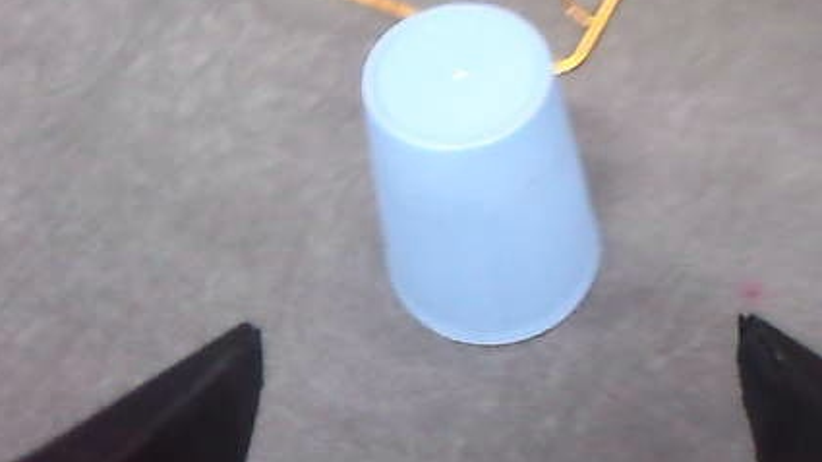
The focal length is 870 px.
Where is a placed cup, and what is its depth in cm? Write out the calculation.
Location: (490, 231)
Endpoints: (378, 199), (577, 149)
Apparent size = sqrt((577 - 378)**2 + (199 - 149)**2) = 205 px
Real size ~ 6.5 cm
Depth = focal length * real size / apparent size = 870 * 6.5 / 205 = 27.6 cm
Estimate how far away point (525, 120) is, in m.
0.24
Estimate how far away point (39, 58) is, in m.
0.42
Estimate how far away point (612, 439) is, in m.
0.29
